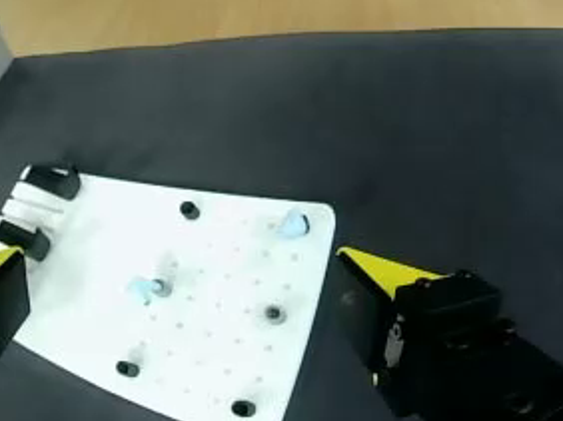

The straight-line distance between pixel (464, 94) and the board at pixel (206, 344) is 10.2 inches.
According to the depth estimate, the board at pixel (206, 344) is 10.1 inches from the camera.
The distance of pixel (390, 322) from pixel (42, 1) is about 111.7 inches.
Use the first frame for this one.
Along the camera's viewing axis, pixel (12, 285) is 3.5 inches out.
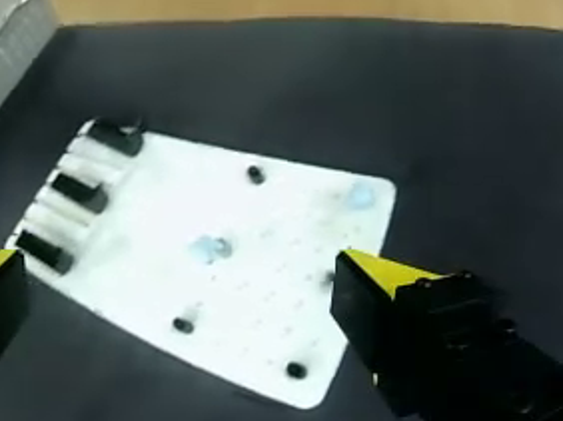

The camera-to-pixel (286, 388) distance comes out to 9.6 inches.
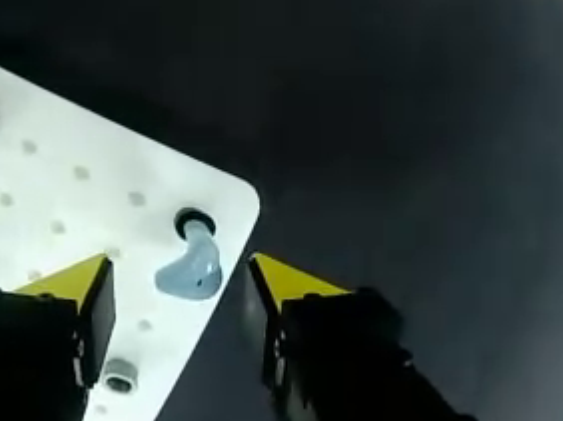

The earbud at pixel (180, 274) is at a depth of 4.3 inches.
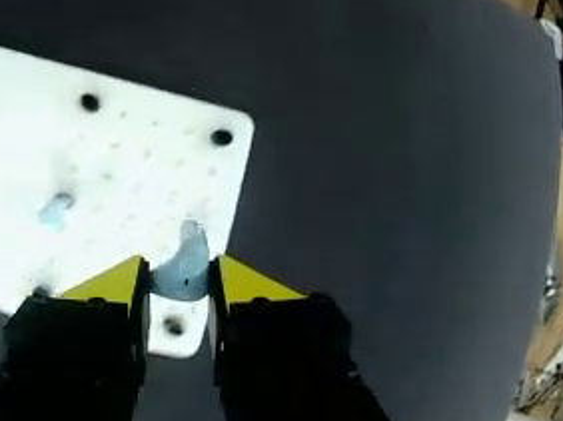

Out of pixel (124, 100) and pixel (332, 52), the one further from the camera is pixel (332, 52).
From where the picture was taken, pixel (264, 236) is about 10.7 inches away.
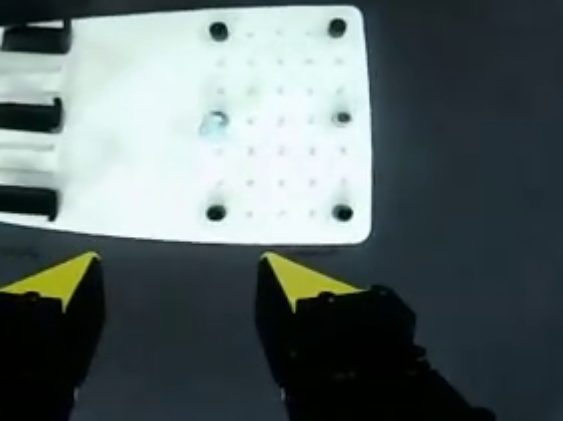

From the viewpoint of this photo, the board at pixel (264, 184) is 10.7 inches away.
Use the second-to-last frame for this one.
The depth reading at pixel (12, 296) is 8.4 inches.
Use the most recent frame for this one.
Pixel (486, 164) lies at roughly 10.9 inches from the camera.
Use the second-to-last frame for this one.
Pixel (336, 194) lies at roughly 11.3 inches from the camera.
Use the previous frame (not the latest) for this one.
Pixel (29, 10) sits 8.2 inches from the camera.
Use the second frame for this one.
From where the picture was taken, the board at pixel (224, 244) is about 11.5 inches away.
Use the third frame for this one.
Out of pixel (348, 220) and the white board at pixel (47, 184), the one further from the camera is pixel (348, 220).
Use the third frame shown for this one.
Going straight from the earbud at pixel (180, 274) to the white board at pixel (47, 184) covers 2.3 inches.
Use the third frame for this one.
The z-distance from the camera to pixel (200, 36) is 5.5 inches.
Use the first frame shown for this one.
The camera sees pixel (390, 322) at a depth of 3.4 inches.
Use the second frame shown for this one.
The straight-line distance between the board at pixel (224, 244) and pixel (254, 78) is 6.5 inches.
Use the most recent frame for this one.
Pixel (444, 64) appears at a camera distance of 10.7 inches.
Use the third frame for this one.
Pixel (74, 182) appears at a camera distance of 5.0 inches.
